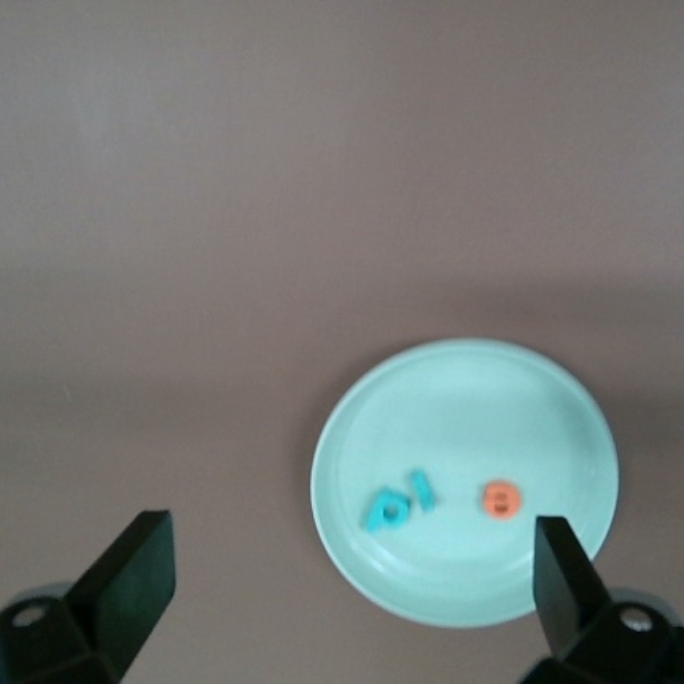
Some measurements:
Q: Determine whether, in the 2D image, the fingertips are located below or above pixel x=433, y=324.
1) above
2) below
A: 2
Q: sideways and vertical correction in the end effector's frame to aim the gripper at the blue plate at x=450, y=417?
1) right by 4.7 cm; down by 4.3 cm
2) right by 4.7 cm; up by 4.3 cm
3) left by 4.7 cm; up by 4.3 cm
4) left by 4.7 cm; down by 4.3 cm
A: 1
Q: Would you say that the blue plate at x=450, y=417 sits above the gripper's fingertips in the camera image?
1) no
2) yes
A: 2
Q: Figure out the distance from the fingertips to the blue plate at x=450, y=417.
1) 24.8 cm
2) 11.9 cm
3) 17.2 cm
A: 1
